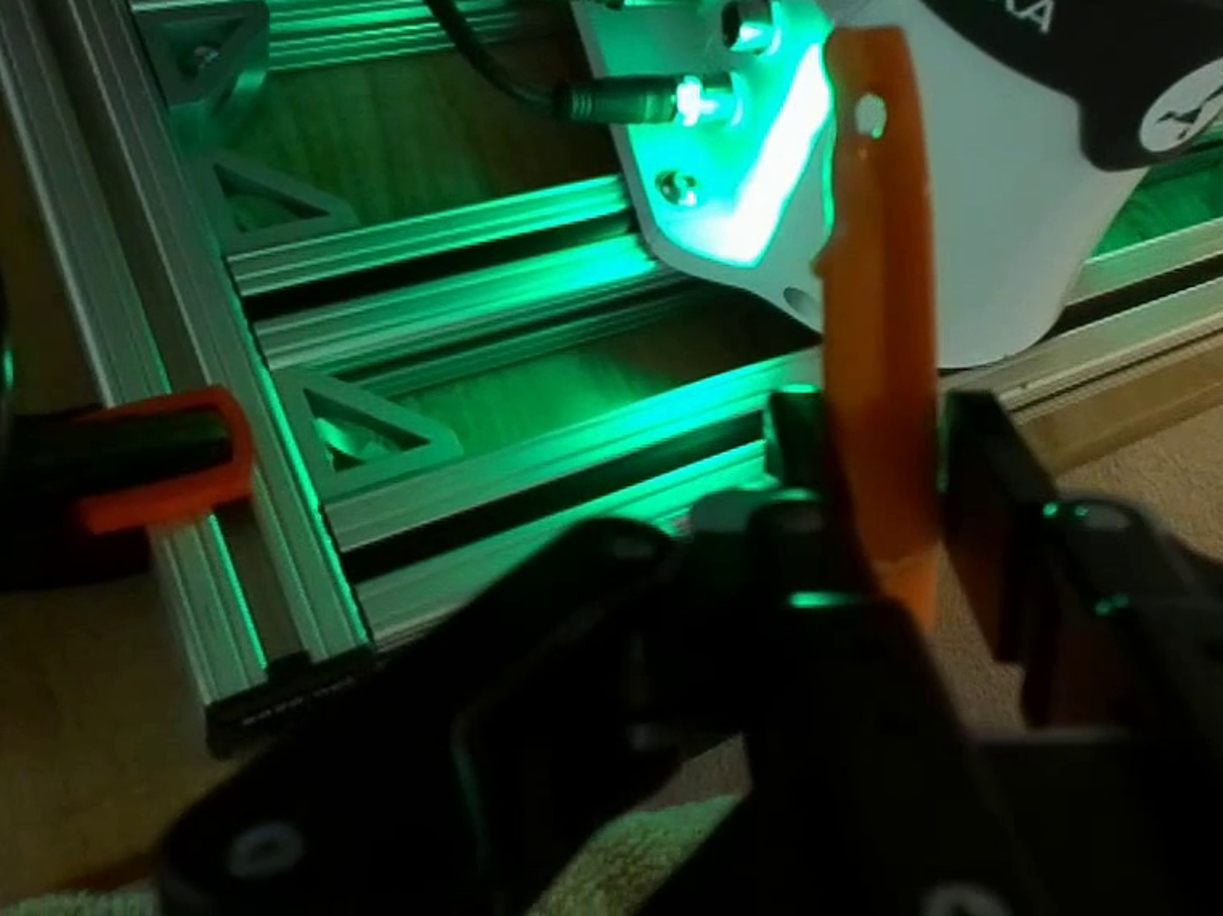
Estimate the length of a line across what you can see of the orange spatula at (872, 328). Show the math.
Physical size ~ 1.5 cm
Opposite edges: (824, 330), (934, 327)
Apparent size = sqrt((934 - 824)**2 + (330 - 327)**2) = 110 px
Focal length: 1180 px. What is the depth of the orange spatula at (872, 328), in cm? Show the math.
Distance = focal length * physical size / apparent size = 1180 * 1.5 / 110 = 16.1 cm
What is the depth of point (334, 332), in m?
0.310
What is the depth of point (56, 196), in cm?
30.6
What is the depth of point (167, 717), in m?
0.284
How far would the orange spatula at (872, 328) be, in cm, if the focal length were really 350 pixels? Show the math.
Distance = focal length * physical size / apparent size = 350 * 1.5 / 110 = 4.8 cm
